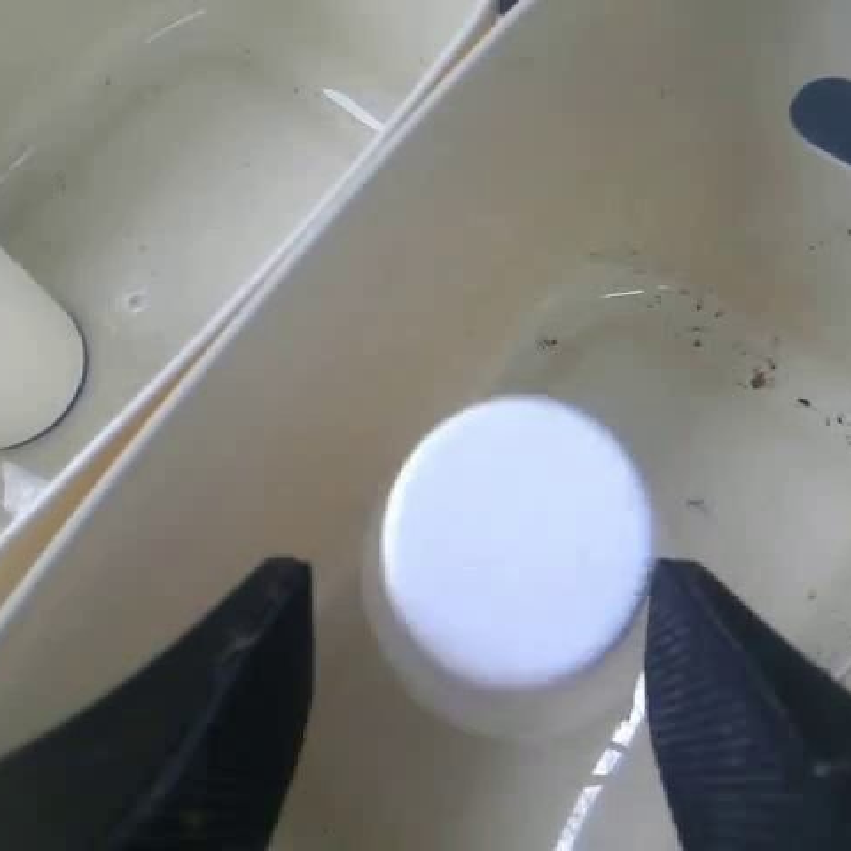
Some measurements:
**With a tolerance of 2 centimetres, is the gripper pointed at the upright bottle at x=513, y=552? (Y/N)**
Y

